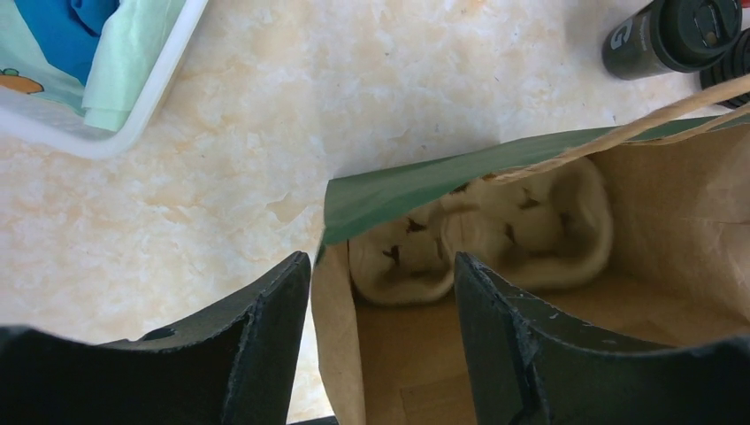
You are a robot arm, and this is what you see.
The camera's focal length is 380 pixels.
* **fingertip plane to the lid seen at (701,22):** 282 millimetres
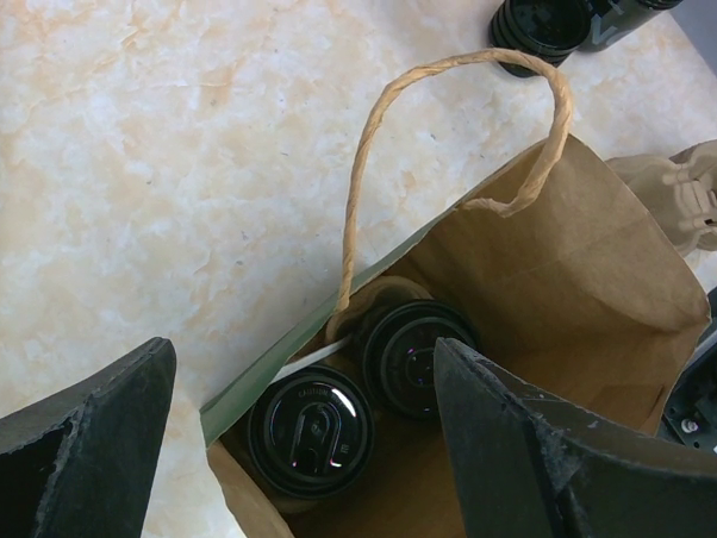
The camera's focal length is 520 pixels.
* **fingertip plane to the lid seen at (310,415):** 72 millimetres
